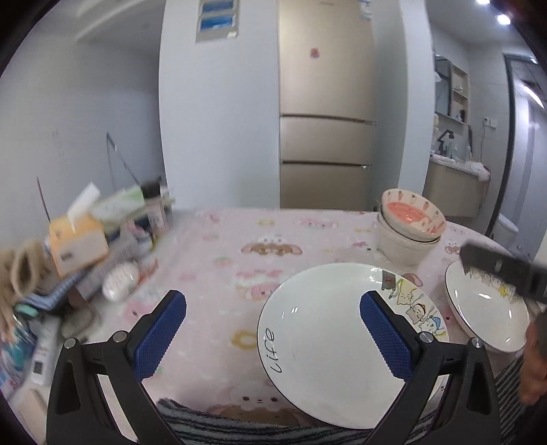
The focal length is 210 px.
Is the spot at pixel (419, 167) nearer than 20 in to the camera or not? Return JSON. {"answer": false}
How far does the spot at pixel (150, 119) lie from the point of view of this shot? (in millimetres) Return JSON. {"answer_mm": 2654}
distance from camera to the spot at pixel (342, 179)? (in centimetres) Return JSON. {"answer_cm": 108.1}
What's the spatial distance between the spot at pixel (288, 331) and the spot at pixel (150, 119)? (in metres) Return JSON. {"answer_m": 3.729}
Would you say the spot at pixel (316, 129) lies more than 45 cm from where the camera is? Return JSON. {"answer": true}
